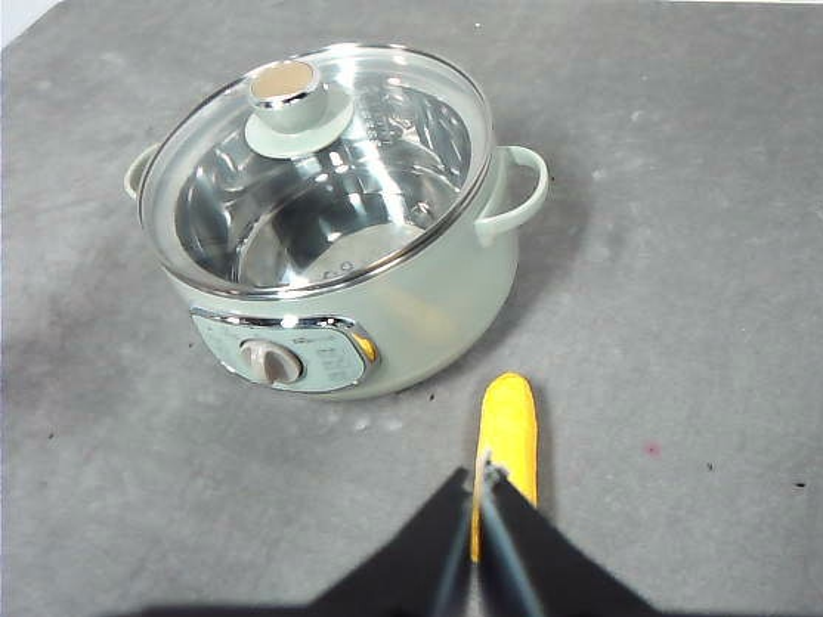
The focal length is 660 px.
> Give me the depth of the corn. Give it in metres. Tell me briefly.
The z-distance from the camera to the corn is 0.418 m.
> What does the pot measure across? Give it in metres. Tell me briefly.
Side to side, the width of the pot is about 0.239 m.
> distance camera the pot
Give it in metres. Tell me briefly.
The distance between the lens and the pot is 0.418 m.
